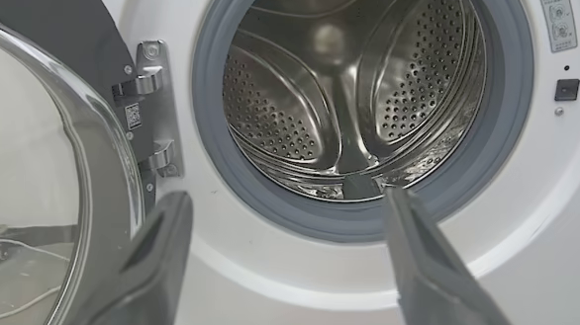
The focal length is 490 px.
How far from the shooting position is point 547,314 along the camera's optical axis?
567 millimetres

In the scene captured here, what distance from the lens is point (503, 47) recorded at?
0.470 m

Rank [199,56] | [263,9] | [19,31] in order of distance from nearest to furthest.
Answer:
1. [19,31]
2. [199,56]
3. [263,9]

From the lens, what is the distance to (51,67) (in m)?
0.309

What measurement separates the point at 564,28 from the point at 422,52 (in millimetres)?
415

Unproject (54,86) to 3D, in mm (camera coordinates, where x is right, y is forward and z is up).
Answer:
(-151, 312, 49)

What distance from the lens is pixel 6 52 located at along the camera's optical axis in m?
0.291

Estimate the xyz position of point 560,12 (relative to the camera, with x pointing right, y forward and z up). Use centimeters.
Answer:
(25.6, 45.5, 14.3)

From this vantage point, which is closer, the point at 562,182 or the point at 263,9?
the point at 562,182

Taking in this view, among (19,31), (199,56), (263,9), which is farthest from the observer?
(263,9)

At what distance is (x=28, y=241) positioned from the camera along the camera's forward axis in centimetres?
34.0

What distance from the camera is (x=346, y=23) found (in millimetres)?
838

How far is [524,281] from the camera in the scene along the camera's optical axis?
547mm

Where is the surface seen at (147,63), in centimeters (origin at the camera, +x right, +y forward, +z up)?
(-13.9, 47.5, 9.6)

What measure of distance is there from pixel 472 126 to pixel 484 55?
7.8 centimetres

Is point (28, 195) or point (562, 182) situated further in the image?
point (562, 182)

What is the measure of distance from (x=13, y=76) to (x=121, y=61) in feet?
0.412

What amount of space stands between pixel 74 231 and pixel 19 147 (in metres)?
0.080

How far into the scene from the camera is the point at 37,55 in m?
0.304

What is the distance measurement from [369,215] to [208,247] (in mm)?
186

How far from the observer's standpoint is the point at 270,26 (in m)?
0.826

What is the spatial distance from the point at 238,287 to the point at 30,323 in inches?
9.37
